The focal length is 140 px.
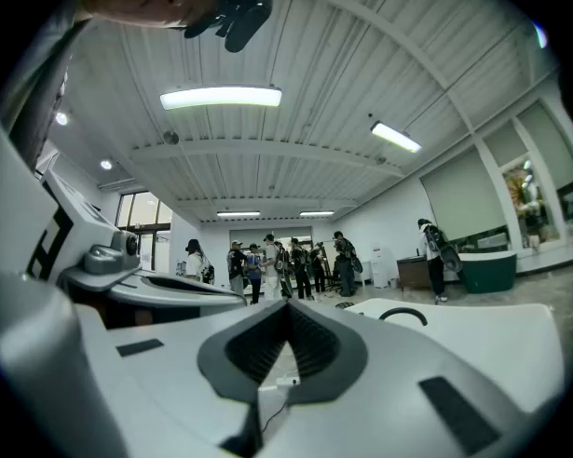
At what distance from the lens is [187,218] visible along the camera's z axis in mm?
4018

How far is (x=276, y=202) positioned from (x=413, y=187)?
3680 millimetres

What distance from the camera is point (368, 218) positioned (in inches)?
168.29

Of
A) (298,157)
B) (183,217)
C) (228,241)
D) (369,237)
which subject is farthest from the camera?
(228,241)

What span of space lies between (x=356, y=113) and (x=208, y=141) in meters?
2.15

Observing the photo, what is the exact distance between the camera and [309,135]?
1.91 m

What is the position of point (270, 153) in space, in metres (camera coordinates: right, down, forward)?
(-0.242, -1.148, 1.975)

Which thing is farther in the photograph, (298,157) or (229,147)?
(298,157)

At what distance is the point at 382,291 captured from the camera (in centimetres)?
295.1

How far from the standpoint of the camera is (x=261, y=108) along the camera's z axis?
4.689 feet

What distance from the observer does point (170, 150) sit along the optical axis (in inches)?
62.01

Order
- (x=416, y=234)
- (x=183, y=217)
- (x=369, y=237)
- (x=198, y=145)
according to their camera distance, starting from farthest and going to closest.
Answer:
1. (x=369, y=237)
2. (x=183, y=217)
3. (x=416, y=234)
4. (x=198, y=145)

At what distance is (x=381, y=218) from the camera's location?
3.80m

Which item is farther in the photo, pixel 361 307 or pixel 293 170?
pixel 293 170

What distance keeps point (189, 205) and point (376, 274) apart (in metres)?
5.52

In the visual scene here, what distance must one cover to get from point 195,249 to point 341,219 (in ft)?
17.28

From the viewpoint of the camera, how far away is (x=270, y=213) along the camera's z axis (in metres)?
4.99

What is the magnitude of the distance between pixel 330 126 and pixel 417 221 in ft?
10.12

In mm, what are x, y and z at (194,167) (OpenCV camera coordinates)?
(-1709, -1148, 2229)

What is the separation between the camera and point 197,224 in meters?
4.74

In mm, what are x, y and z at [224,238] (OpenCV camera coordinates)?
(-2366, 369, 5085)

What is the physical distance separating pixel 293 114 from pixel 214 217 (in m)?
4.30

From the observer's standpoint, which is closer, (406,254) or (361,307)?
(361,307)
